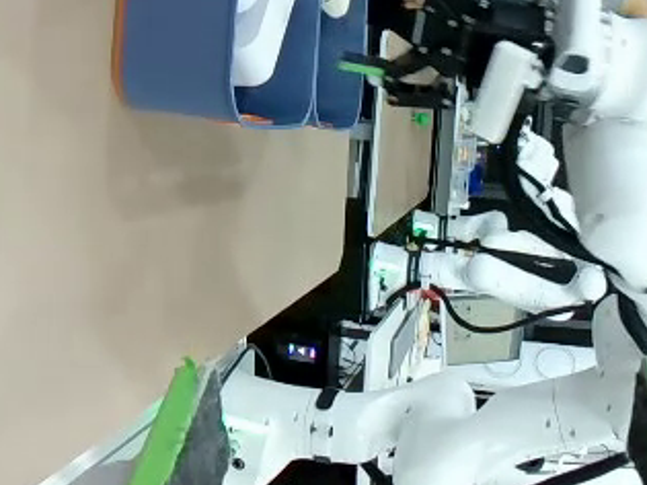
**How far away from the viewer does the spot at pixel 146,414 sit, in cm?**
60.2 cm

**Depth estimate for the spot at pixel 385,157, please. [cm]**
216.9 cm

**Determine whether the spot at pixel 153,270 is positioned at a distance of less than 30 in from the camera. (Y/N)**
Y

